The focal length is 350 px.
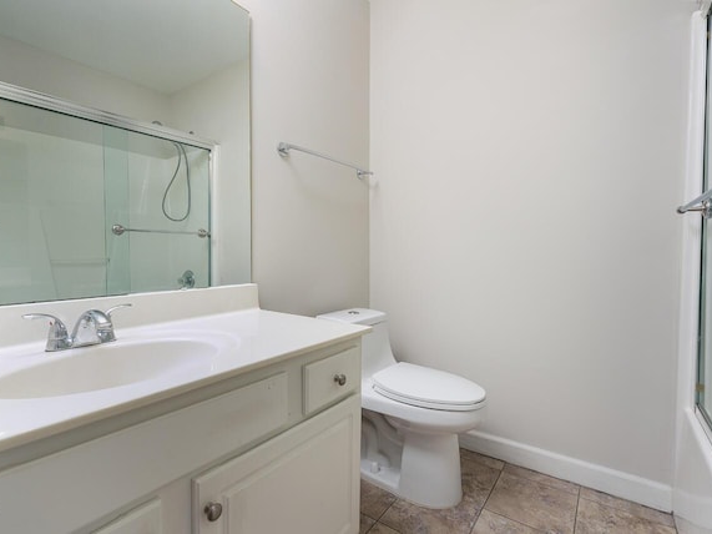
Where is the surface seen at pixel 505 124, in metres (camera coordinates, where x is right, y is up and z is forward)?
(0.68, 0.65, 1.62)

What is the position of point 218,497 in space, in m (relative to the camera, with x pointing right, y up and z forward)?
(-0.27, -0.45, 0.68)

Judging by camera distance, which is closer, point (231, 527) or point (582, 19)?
point (231, 527)

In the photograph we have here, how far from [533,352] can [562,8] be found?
4.84 feet

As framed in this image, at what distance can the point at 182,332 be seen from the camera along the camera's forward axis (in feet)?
3.29

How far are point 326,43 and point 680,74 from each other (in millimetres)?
1432

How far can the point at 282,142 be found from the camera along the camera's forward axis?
4.88ft

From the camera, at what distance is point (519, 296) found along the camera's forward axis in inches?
64.0

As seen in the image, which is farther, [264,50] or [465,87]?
[465,87]

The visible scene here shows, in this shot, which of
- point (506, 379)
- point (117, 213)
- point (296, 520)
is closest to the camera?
point (296, 520)

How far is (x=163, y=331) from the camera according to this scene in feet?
3.32

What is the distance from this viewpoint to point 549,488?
1.49 meters

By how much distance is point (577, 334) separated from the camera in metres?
1.51

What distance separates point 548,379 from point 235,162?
5.25ft

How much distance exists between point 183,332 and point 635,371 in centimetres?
165

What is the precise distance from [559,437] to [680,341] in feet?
2.00

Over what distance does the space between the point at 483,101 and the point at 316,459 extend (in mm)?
1639

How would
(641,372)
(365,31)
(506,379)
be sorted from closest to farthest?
(641,372)
(506,379)
(365,31)

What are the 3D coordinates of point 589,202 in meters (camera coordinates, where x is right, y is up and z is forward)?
(0.96, 0.26, 1.47)

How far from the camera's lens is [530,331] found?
63.2 inches

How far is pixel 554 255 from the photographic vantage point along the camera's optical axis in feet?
5.06

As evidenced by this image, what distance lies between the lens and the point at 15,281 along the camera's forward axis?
33.6 inches

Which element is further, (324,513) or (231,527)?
(324,513)
